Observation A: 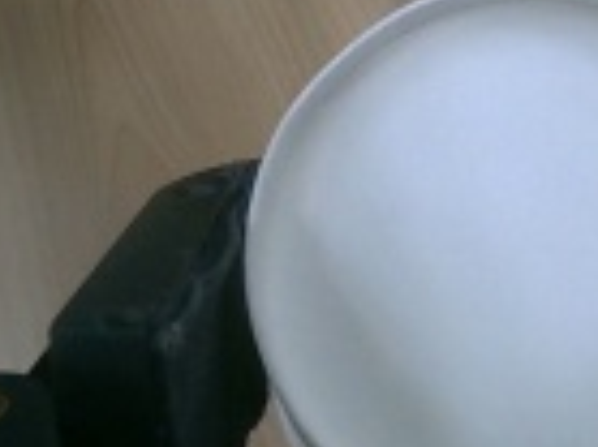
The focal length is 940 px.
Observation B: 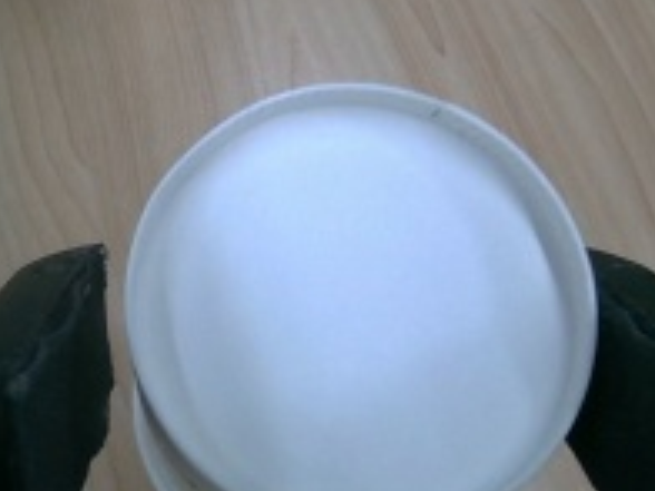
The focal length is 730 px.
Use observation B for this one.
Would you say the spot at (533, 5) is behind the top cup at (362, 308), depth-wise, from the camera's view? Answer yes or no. Yes
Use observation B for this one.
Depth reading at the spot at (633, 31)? It's about 321 millimetres away.
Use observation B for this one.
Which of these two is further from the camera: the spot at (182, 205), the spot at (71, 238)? The spot at (71, 238) is deeper.
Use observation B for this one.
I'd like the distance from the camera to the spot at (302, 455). The camera is 81 millimetres from the spot at (302, 455).
